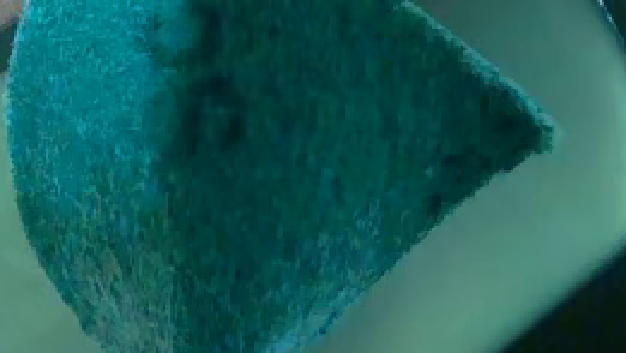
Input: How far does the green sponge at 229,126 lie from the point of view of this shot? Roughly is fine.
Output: approx. 0.08 m
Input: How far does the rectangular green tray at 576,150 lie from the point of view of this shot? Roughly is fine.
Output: approx. 0.28 m
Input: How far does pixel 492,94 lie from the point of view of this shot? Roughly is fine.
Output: approx. 0.09 m
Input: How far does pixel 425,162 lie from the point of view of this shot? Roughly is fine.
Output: approx. 0.09 m
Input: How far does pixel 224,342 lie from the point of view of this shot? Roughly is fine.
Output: approx. 0.08 m
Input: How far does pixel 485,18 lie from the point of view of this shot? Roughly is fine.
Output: approx. 0.27 m
